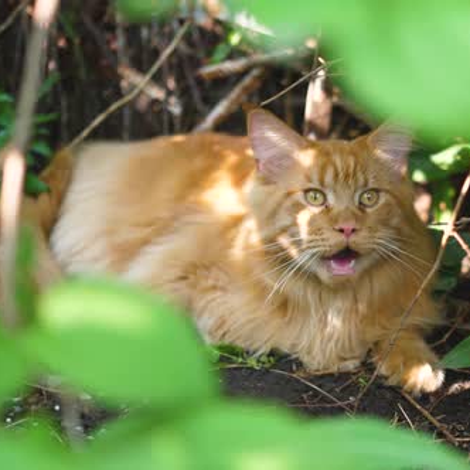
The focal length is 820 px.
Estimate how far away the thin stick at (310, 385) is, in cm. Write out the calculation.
Endpoints: (271, 368), (351, 410)
True span: about 30.4 cm
Span in the image = sqrt((351 - 271)^2 + (410 - 368)^2) = 90 px
Depth = focal length * true span / span in the image = 820 * 30.4 / 90 = 277.0 cm
